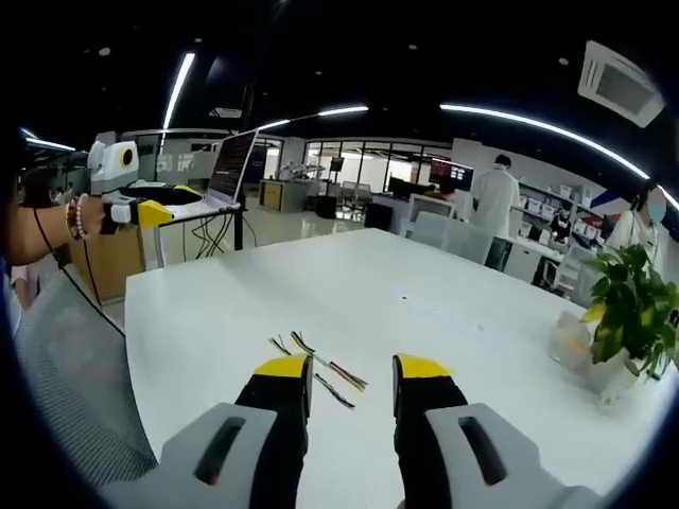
1. Tell me the distance between the camera and point x=530, y=332. Use a full sentence.
From where the picture was taken, point x=530, y=332 is about 42.5cm away.
2. Relative to the camera, is point x=244, y=298 nearer than point x=279, y=170? Return a boolean.
true
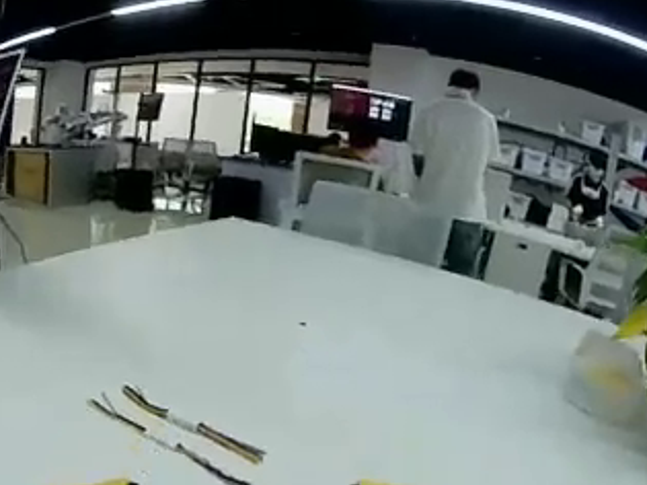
3. Tell me the distance between the camera and point x=42, y=364. Use a full sentence.
From where the picture was taken, point x=42, y=364 is about 38.0cm away.
4. Relative to the camera, is point x=276, y=315 nearer than point x=212, y=99? Return a boolean.
true
